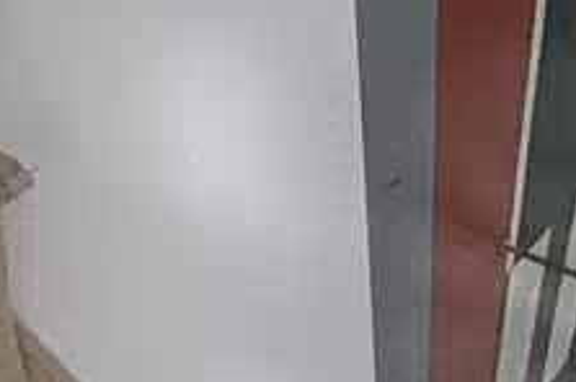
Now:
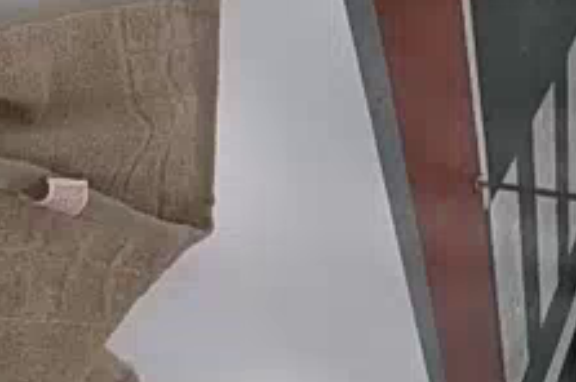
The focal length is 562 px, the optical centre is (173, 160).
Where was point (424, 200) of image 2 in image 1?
[445, 253]
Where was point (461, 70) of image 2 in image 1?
[512, 134]
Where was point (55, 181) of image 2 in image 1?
moved
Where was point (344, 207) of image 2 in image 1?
[327, 309]
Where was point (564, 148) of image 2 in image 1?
out of view
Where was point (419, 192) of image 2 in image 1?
[441, 245]
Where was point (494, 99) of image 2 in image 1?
[542, 167]
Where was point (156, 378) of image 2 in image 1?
out of view
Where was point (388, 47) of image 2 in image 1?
[441, 102]
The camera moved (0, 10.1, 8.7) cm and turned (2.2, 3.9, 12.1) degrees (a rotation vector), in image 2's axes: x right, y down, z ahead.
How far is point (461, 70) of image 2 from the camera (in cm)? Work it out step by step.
Same point in image 1: (512, 134)
Lens distortion: small
With the camera's turn undone = (512, 134) rotated by (-2.2, -3.9, -12.1) degrees = (451, 92)
Disparity in y = 92 − 70 = 22 px
Pixels from centre = 92 − 160 = -68 px
Depth = (focal length × move down − pixels from centre × move ahead) ÷ disparity = (562 × 10.1 − (-68) × 8.7) ÷ 22 = (5676.2 − (-591.6)) ÷ 22 = 6267.8 ÷ 22 = 284.9 cm
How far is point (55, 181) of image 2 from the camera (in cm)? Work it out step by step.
Same point in image 1: it moved, so can't triangulate
Estimated depth ≈ 25.8 cm
